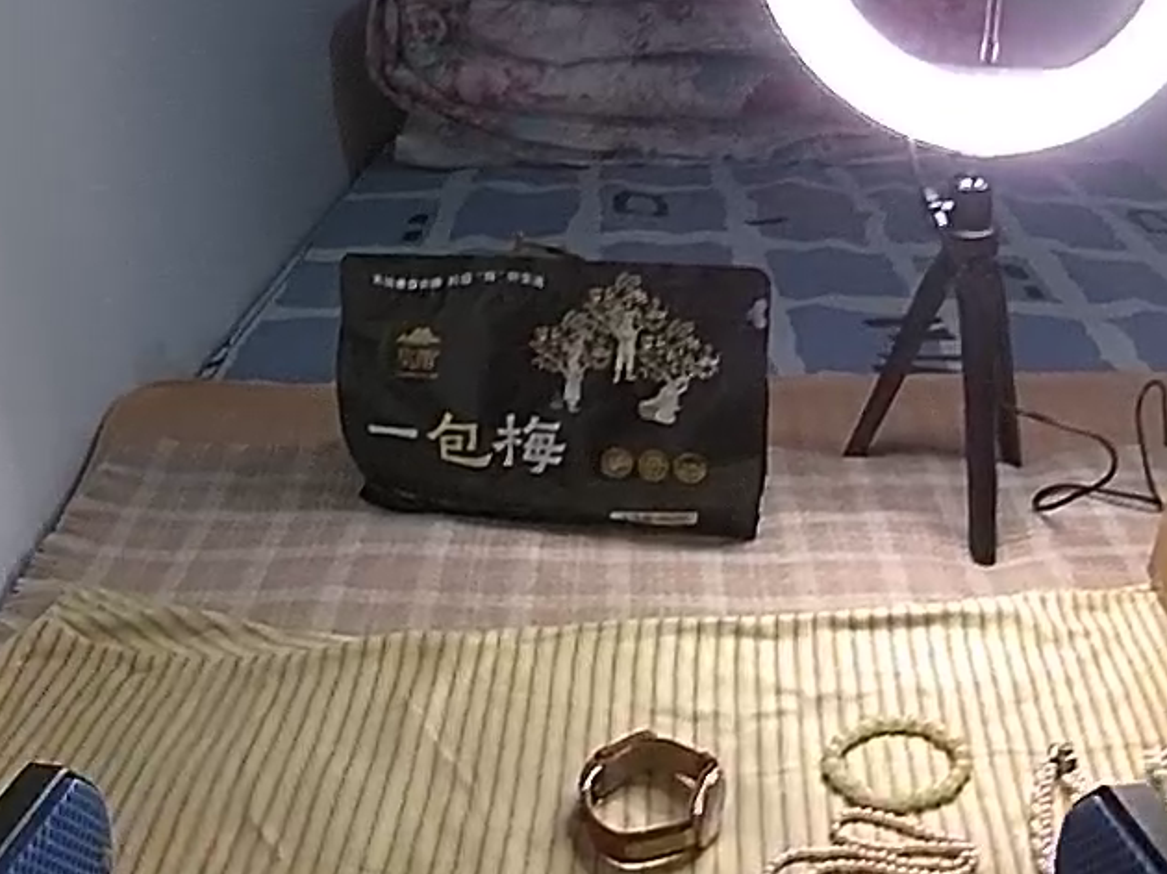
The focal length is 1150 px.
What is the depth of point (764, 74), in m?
1.273
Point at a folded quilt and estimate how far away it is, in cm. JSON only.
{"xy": [569, 32], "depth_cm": 124.5}
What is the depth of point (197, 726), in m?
0.494
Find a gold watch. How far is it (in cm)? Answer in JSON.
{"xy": [645, 806], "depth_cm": 45.5}
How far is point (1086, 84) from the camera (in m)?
0.522
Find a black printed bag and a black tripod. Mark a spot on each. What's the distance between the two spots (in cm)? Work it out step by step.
Black printed bag: at (558, 410), depth ≈ 61.3 cm
Black tripod: at (980, 354), depth ≈ 59.1 cm
Offset across the image ≈ 23.1 cm
Depth offset = 61.3 − 59.1 = 2.2 cm
Total distance = √(offset across the image² + depth offset²) = √(23.1² + 2.2²) = 23.2 cm
